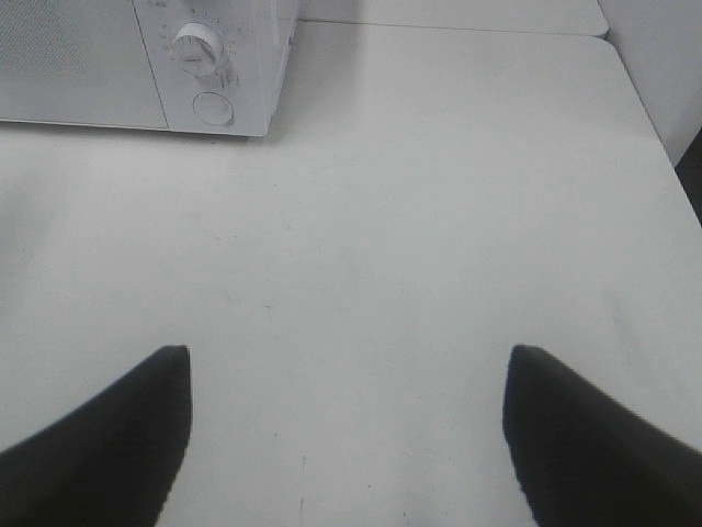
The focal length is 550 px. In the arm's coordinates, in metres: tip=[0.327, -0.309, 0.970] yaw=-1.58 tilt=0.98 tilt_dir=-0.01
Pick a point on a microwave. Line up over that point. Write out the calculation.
Microwave: pixel (155, 65)
Spot straight below the gripper: below the image
Error right in the image ~ -0.157 m
Error up in the image ~ 0.346 m
Image right, in the arm's axes = (cos(yaw), sin(yaw)) = (cos(-1.58), sin(-1.58)) = (-0.009, -1.000)
Image up, in the arm's axes = (-sin(yaw), cos(yaw)) = (1.000, -0.009)
Move = error right * image right + error up * image up = -0.157 * (-0.009, -1.000) + 0.346 * (1.000, -0.009) = (0.347, 0.154) m
Goal = tip + move = (0.327, -0.309) + (0.347, 0.154) = (0.674, -0.155) m
Distance to move = sqrt(0.347**2 + 0.154**2) = 0.380 m
Already lined up (within 0.02 m)? 0.380 >= 0.02, so no
